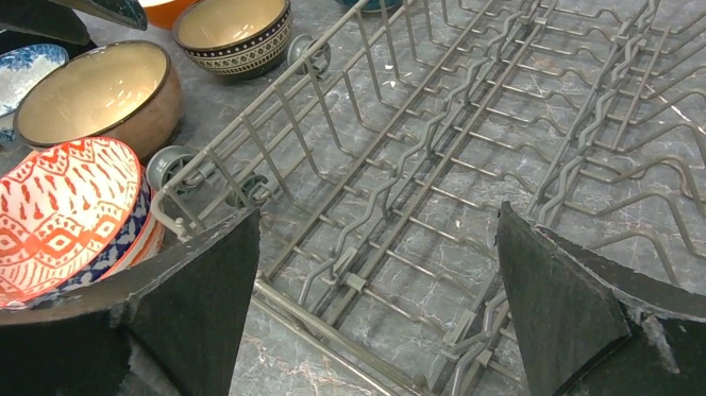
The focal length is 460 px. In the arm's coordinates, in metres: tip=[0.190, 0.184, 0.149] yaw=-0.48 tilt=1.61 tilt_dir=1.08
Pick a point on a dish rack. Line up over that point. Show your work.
Dish rack: pixel (581, 109)
Going straight down, the gripper lands at: (425, 361)
Error right in the picture ≈ 0.128 m
Error up in the picture ≈ 0.169 m
Picture right, in the arm's axes = (cos(yaw), sin(yaw)) = (cos(-0.48), sin(-0.48)) = (0.887, -0.462)
Picture up, in the arm's axes = (-sin(yaw), cos(yaw)) = (0.462, 0.887)
Move = error right × picture right + error up × picture up = 0.128 × (0.887, -0.462) + 0.169 × (0.462, 0.887) = (0.192, 0.091) m
Goal = tip + move = (0.190, 0.184) + (0.192, 0.091) = (0.382, 0.275) m
Length of the move = √(0.192² + 0.091²) = 0.212 m
Lined up already (within 0.02 m)? 0.212 ≥ 0.02, so no
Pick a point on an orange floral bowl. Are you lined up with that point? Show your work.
Orange floral bowl: pixel (41, 224)
Going straight down, the gripper lands at: (425, 361)
Error right in the picture ≈ -0.251 m
Error up in the picture ≈ 0.087 m
Picture right, in the arm's axes = (cos(yaw), sin(yaw)) = (cos(-0.48), sin(-0.48)) = (0.887, -0.462)
Picture up, in the arm's axes = (-sin(yaw), cos(yaw)) = (0.462, 0.887)
Move = error right × picture right + error up × picture up = -0.251 × (0.887, -0.462) + 0.087 × (0.462, 0.887) = (-0.182, 0.193) m
Goal = tip + move = (0.190, 0.184) + (-0.182, 0.193) = (0.008, 0.377) m
Length of the move = √((-0.182)² + 0.193²) = 0.265 m
Lined up (within 0.02 m)? 0.265 ≥ 0.02, so no
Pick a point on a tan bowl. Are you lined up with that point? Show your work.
Tan bowl: pixel (111, 95)
Going straight down, the gripper lands at: (425, 361)
Error right in the picture ≈ -0.274 m
Error up in the picture ≈ 0.243 m
Picture right, in the arm's axes = (cos(yaw), sin(yaw)) = (cos(-0.48), sin(-0.48)) = (0.887, -0.462)
Picture up, in the arm's axes = (-sin(yaw), cos(yaw)) = (0.462, 0.887)
Move = error right × picture right + error up × picture up = -0.274 × (0.887, -0.462) + 0.243 × (0.462, 0.887) = (-0.131, 0.342) m
Goal = tip + move = (0.190, 0.184) + (-0.131, 0.342) = (0.059, 0.526) m
Length of the move = √((-0.131)² + 0.342²) = 0.366 m
Lined up (within 0.02 m)? 0.366 ≥ 0.02, so no
